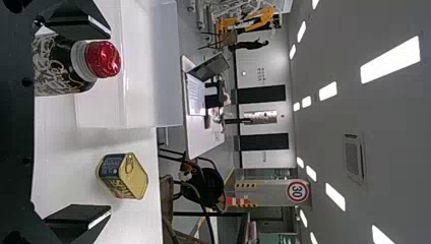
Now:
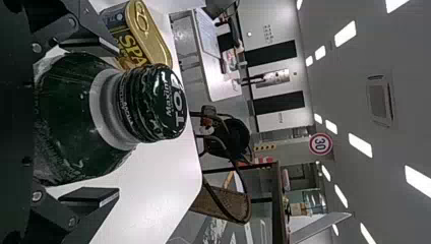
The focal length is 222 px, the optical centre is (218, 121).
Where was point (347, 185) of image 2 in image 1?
[321, 234]
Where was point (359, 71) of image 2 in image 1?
[338, 127]
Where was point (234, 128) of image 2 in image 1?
[210, 177]
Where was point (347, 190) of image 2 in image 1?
[321, 240]
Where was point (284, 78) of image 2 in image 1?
[271, 119]
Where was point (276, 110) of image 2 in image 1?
[261, 148]
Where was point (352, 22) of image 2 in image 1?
[334, 83]
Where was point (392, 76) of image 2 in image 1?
[365, 138]
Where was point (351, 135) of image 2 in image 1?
[328, 185]
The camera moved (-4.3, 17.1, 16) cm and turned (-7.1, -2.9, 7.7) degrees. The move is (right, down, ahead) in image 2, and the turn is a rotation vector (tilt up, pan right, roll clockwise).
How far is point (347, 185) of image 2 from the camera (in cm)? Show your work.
Match in image 1: (321, 234)
Lens distortion: small
With the camera's turn undone = (321, 234) rotated by (7.1, 2.9, -7.7) degrees = (342, 189)
Parallax in x = 342 - 347 = -5 px, too small to triangulate
Depth ≈ 565.6 cm
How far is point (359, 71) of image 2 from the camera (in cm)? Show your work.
Match in image 1: (338, 127)
Lens distortion: small
With the camera's turn undone = (338, 127) rotated by (7.1, 2.9, -7.7) degrees = (352, 82)
Parallax in y = 82 - 71 = 11 px
Pixels from centre = 82 - 121 = -39 px
Depth = (focal length · move down - pixels from centre · move ahead) / parallax = (222 · 17.1 - (-39) · 16) / 11 = (3796.2 - (-624)) / 11 = 4420.2 / 11 = 401.8 cm
